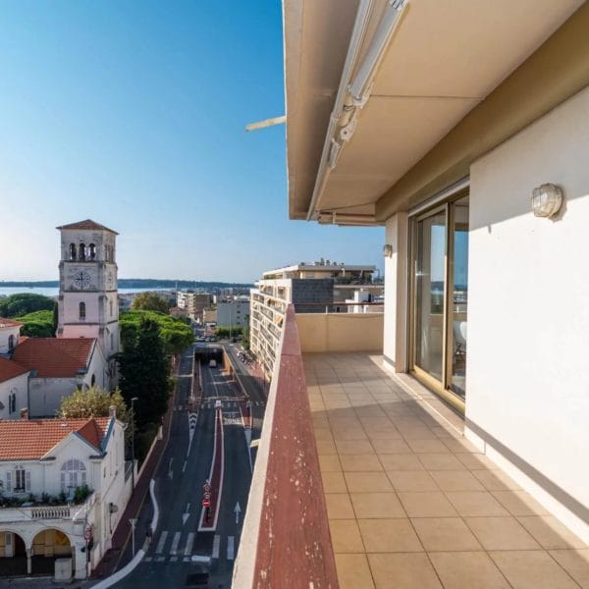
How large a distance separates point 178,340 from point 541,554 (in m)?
38.9

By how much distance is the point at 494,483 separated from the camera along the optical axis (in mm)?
2623

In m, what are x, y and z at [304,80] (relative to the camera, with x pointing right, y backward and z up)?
(0.07, -2.74, 1.38)

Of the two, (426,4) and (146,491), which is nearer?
(426,4)

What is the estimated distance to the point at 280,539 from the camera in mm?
739

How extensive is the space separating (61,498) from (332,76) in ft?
53.5

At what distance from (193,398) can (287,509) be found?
3404 cm

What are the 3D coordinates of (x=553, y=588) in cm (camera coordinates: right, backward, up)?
(108, -176, -122)

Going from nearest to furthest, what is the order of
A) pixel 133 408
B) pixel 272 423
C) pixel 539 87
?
1. pixel 272 423
2. pixel 539 87
3. pixel 133 408

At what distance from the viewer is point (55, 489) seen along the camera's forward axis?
14367 millimetres

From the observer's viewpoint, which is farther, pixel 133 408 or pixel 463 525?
pixel 133 408

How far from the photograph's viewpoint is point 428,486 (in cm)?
259

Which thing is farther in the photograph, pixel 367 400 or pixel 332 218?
pixel 332 218

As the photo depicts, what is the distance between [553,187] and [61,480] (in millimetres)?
16778

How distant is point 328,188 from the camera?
510 cm

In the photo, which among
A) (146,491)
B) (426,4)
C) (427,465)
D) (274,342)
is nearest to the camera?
(426,4)

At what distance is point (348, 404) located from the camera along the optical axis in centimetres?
421

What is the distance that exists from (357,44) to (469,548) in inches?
97.5

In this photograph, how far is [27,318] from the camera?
50.9 metres

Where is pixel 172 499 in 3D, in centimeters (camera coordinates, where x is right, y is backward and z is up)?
(-501, -1734, -839)

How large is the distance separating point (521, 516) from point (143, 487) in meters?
19.6

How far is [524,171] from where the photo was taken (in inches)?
98.1

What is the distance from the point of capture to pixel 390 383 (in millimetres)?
5031
